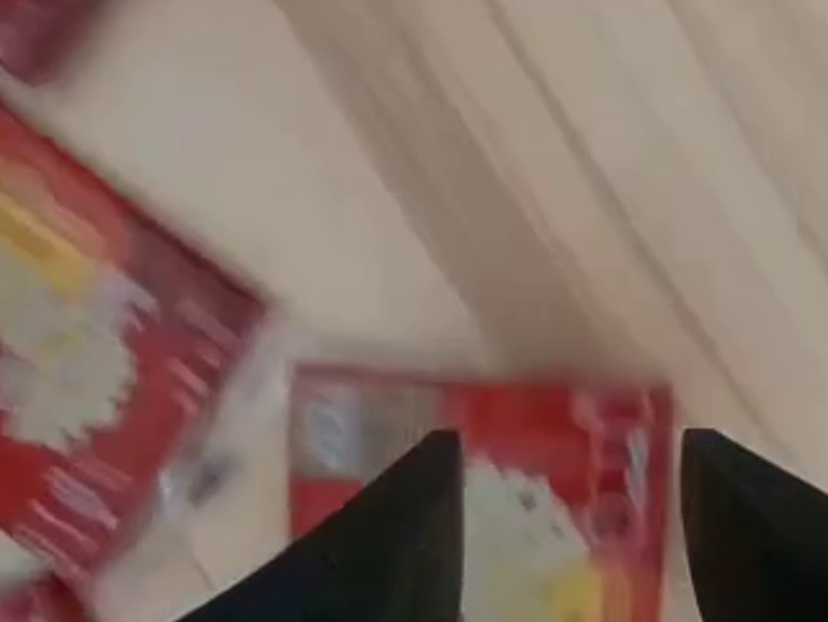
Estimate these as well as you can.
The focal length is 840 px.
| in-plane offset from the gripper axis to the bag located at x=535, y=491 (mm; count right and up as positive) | [-2, -67] |
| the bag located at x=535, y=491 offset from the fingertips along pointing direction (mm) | 98 |
